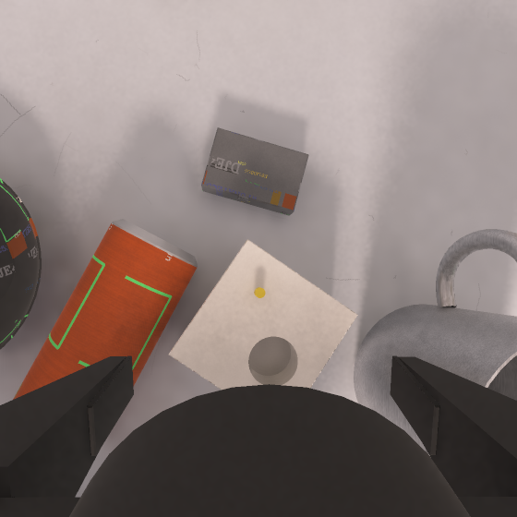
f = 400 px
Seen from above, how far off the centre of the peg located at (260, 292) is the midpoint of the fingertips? Approx. 0.023 m
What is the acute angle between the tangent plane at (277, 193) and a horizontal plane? Approx. 0 deg
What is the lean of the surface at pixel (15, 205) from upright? Approx. 37 deg
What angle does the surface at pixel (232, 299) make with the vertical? Approx. 90 deg
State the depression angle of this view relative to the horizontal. Approx. 85 deg
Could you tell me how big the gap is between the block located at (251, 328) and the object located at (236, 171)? Approx. 0.027 m
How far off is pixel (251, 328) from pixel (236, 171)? Approx. 0.096 m
